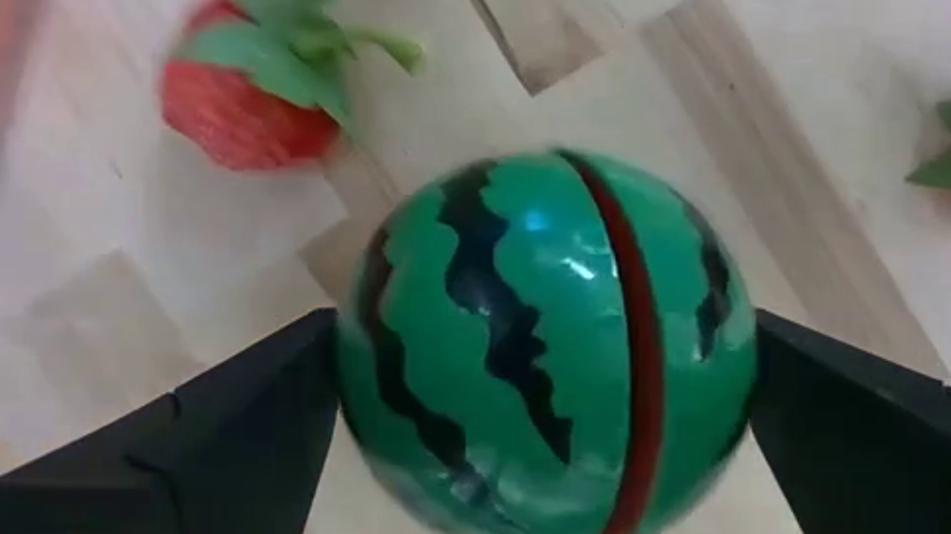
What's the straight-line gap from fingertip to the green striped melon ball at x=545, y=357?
roughly 0.031 meters

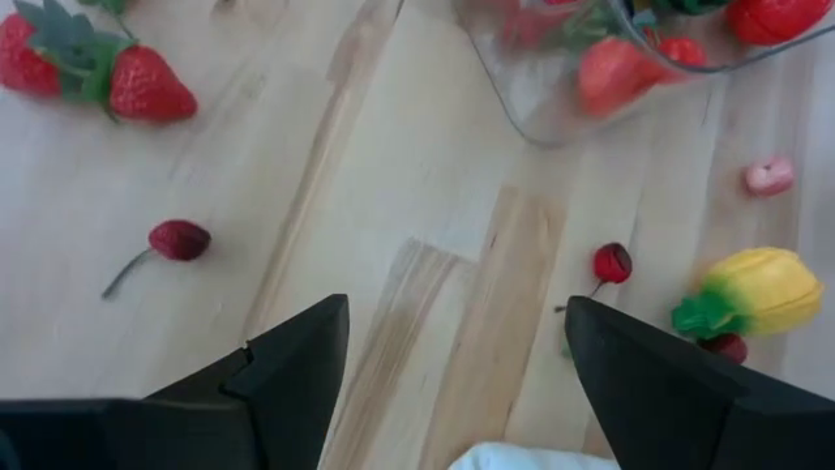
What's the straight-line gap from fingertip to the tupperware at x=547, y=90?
roughly 0.194 meters

